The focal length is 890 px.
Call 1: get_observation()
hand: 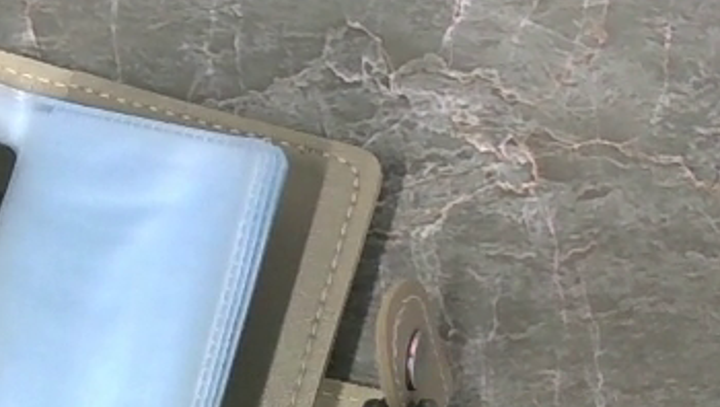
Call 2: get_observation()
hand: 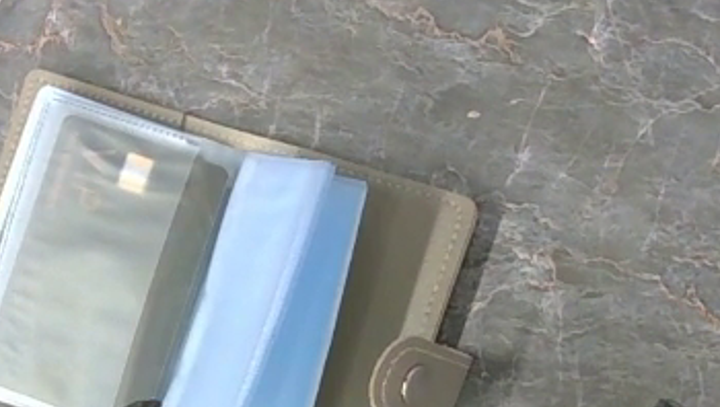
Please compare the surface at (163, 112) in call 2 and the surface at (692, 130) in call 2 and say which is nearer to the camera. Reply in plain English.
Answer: Out of the surface at (163, 112) in call 2 and the surface at (692, 130) in call 2, closest to the camera is the surface at (692, 130) in call 2.
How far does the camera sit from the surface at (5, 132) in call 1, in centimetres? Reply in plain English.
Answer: The camera sees the surface at (5, 132) in call 1 at a depth of 16.0 centimetres.
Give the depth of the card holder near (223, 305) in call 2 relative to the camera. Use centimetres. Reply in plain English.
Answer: Relative to the camera, the card holder near (223, 305) in call 2 sits at a depth of 24.9 centimetres.
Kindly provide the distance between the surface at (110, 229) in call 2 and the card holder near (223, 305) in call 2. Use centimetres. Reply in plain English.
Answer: A string stretched from the surface at (110, 229) in call 2 to the card holder near (223, 305) in call 2 would measure 4.7 centimetres.
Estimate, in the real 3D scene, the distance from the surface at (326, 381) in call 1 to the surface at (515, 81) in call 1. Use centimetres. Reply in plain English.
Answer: Between the surface at (326, 381) in call 1 and the surface at (515, 81) in call 1, the distance is 6.6 centimetres.
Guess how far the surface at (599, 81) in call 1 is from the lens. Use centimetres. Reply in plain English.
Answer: Measured from the camera, the surface at (599, 81) in call 1 is 16.8 centimetres away.
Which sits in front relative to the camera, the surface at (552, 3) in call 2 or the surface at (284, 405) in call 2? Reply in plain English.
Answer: Of the surface at (552, 3) in call 2 and the surface at (284, 405) in call 2, the shallower in depth is the surface at (284, 405) in call 2.
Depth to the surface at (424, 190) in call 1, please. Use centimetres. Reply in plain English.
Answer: The range from the camera to the surface at (424, 190) in call 1 is 16.5 centimetres.
